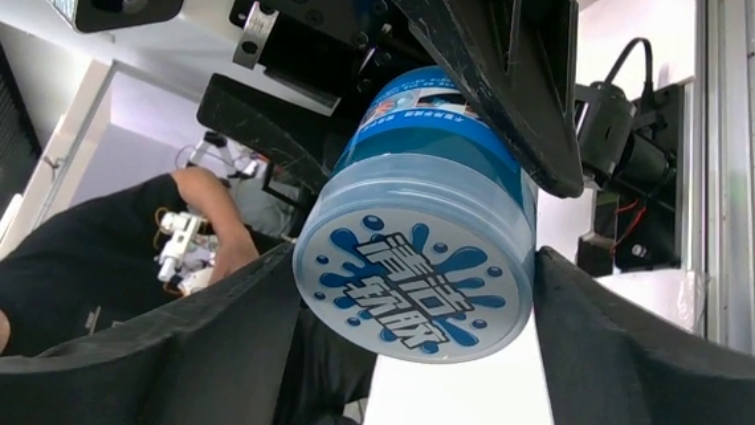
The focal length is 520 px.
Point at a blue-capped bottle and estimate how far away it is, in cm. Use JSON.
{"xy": [416, 248], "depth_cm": 12.4}
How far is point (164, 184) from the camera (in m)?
1.05
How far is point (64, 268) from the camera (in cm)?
91.9
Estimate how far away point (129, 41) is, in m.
2.53
